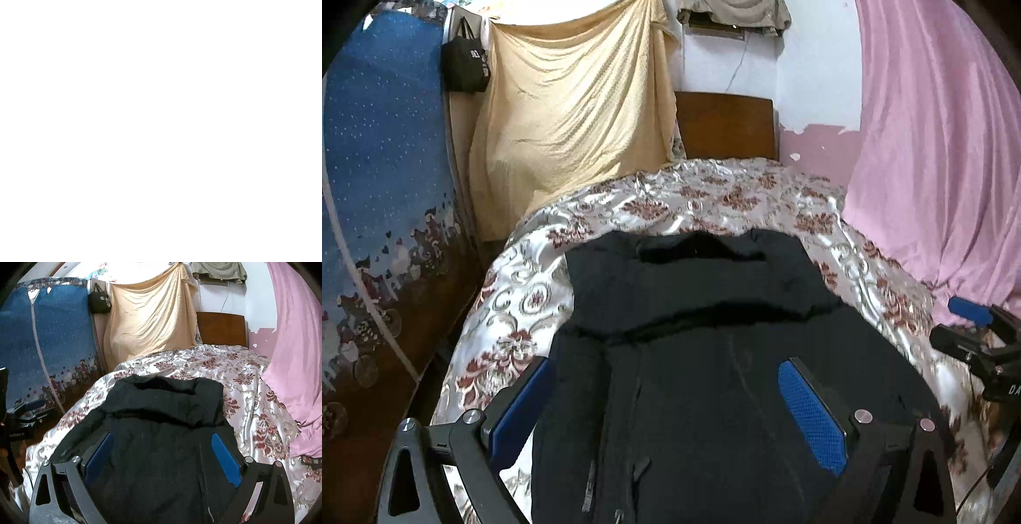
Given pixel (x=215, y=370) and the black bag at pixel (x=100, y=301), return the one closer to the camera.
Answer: Checking pixel (x=215, y=370) against the black bag at pixel (x=100, y=301), the one with less depth is pixel (x=215, y=370).
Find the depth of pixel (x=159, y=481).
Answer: The z-distance from the camera to pixel (x=159, y=481) is 19.9 centimetres.
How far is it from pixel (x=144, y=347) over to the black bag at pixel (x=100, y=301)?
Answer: The black bag at pixel (x=100, y=301) lies at a distance from pixel (x=144, y=347) of about 83.3 centimetres.
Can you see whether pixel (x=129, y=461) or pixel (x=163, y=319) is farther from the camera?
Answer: Of the two, pixel (x=129, y=461) and pixel (x=163, y=319), the farther is pixel (x=163, y=319).
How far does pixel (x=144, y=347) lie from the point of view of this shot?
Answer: Pixel (x=144, y=347) is at a depth of 126.6 centimetres.
